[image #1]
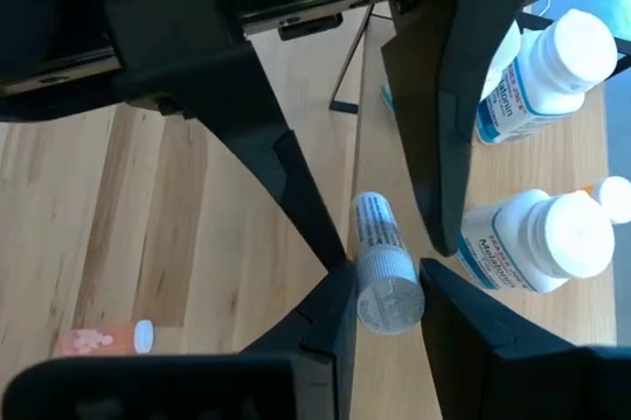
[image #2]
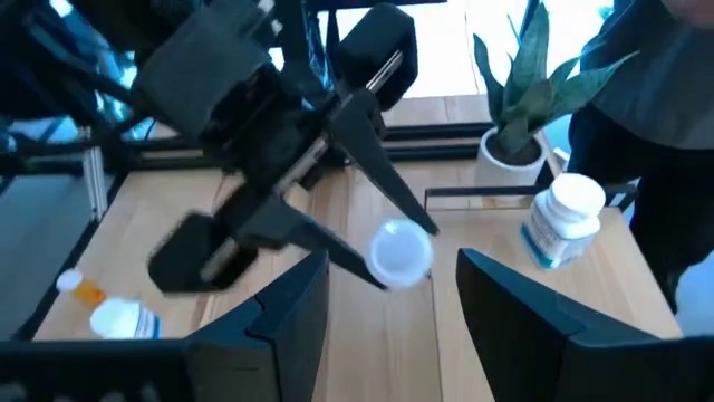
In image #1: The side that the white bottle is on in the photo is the right.
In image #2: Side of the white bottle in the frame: right.
